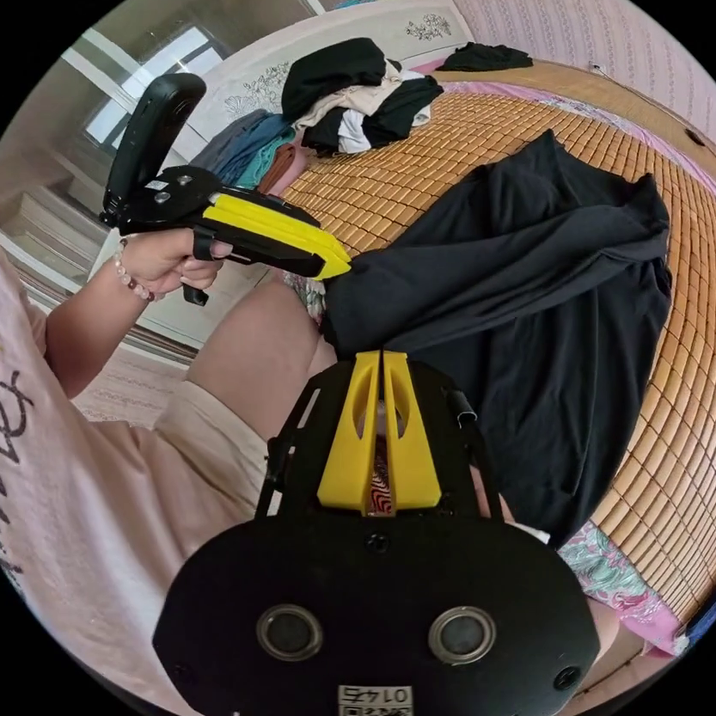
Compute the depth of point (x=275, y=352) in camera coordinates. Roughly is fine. Roughly 35 cm
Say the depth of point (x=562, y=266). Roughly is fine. Roughly 20 cm
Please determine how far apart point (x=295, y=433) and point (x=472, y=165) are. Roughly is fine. Roughly 49 cm
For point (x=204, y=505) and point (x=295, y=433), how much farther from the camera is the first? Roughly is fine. Roughly 10 cm
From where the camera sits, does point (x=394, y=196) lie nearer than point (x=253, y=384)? No
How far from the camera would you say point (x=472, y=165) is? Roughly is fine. Roughly 32 cm
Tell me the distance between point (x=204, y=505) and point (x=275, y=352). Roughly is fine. Roughly 22 cm
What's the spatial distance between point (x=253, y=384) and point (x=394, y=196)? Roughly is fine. Roughly 38 cm
